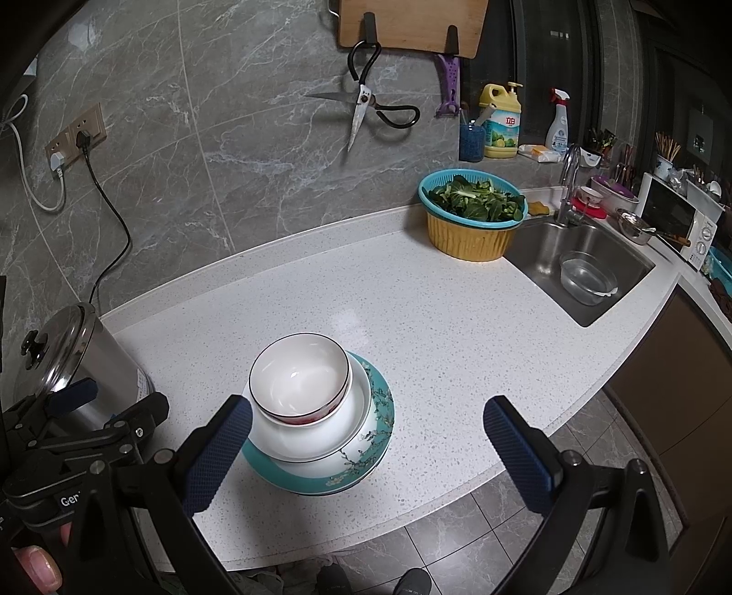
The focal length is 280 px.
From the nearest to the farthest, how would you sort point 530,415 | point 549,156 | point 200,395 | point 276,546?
1. point 276,546
2. point 530,415
3. point 200,395
4. point 549,156

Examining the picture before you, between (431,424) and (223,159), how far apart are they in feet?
2.043

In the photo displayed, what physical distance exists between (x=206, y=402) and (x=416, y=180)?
2.291 feet

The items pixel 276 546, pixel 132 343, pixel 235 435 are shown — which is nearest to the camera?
pixel 235 435

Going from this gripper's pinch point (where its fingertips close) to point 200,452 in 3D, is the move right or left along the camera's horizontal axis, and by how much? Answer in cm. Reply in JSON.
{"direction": "left", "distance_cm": 5.1}

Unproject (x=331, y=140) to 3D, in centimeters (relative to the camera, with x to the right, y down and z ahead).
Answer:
(-7.3, -39.3, 52.4)

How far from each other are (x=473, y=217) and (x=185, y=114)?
25.15 inches

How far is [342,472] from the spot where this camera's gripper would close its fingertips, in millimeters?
232

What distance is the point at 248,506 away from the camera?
297 mm

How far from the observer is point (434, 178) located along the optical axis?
2.131 feet

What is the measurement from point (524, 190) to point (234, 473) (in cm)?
113.9

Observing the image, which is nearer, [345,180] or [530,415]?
[530,415]

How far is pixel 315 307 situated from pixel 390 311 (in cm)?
15.0

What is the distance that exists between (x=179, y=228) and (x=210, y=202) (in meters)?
0.097

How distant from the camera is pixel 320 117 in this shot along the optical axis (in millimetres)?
479

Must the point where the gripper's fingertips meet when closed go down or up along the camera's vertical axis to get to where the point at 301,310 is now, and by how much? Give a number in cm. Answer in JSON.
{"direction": "up", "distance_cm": 5.5}

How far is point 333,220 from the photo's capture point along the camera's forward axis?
662mm

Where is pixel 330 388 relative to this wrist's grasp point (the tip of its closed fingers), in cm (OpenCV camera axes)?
(-4.6, 5.3, 23.0)

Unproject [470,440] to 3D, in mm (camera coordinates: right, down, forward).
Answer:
(145, 168, 343)

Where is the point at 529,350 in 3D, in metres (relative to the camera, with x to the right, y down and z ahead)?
(0.290, 0.054, 0.435)

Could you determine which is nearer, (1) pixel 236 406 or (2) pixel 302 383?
(1) pixel 236 406

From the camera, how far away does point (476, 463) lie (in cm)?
31.9

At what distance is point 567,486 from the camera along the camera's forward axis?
0.049 meters

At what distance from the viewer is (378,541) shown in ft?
2.862

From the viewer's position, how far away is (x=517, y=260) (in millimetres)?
884

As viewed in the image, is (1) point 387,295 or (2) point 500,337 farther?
(1) point 387,295

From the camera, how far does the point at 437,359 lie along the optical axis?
1.465ft
